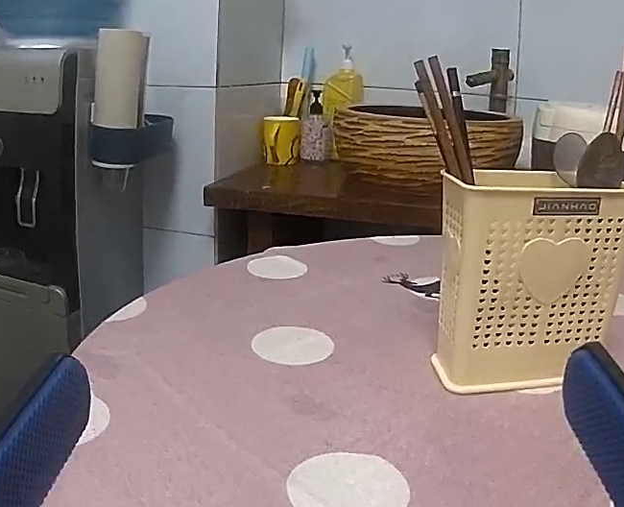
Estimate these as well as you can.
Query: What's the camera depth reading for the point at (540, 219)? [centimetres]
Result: Depth: 37.8 cm.
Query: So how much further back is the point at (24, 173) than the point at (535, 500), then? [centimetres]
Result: My estimate is 65.3 cm.
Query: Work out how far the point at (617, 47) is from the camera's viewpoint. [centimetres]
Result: It's 124.2 cm away.
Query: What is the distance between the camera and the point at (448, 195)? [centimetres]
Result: 41.3 cm from the camera.
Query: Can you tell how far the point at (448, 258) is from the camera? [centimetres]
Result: The camera is 42.7 cm from the point at (448, 258).
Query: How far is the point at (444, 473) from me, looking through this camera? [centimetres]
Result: Somewhere near 32.9 cm.
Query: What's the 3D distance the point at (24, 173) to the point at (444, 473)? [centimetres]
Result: Just about 89.8 cm.
